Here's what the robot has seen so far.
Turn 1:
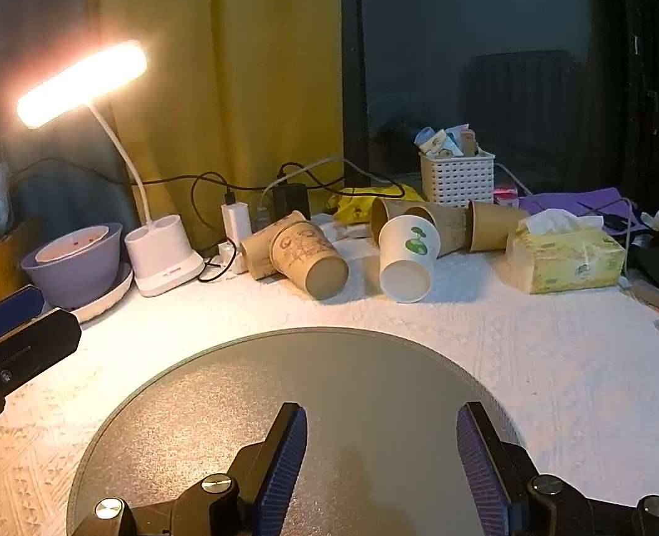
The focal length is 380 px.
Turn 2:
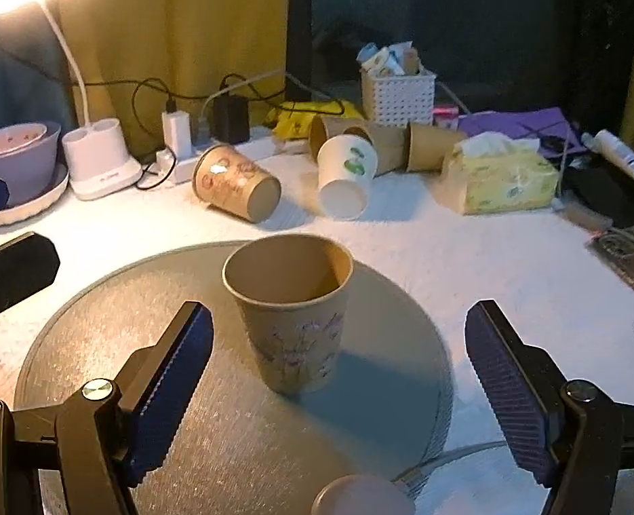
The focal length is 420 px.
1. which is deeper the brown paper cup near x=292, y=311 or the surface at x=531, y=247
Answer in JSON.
{"estimate": "surface at x=531, y=247"}
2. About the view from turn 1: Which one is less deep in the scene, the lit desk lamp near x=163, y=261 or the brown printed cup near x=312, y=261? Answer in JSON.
{"estimate": "brown printed cup"}
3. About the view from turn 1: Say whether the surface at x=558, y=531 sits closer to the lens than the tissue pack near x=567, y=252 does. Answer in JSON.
{"estimate": true}
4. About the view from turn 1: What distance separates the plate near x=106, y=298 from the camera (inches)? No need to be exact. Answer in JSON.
{"estimate_in": 17}
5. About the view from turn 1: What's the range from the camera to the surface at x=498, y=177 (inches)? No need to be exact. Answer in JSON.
{"estimate_in": 21}
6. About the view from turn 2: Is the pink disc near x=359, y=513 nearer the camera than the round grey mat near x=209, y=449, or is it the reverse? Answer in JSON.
{"estimate": "pink disc"}
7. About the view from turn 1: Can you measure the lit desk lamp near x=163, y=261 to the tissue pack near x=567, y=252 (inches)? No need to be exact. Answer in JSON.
{"estimate_in": 20}
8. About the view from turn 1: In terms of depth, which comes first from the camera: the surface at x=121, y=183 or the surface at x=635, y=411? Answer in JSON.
{"estimate": "surface at x=635, y=411"}
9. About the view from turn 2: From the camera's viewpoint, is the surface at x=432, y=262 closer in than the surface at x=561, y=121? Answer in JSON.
{"estimate": true}
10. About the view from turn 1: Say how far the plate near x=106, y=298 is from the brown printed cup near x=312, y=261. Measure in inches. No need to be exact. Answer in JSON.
{"estimate_in": 11}
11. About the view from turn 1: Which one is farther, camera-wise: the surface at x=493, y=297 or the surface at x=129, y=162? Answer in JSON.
{"estimate": "surface at x=129, y=162"}
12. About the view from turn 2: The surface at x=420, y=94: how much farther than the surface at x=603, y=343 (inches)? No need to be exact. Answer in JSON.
{"estimate_in": 12}
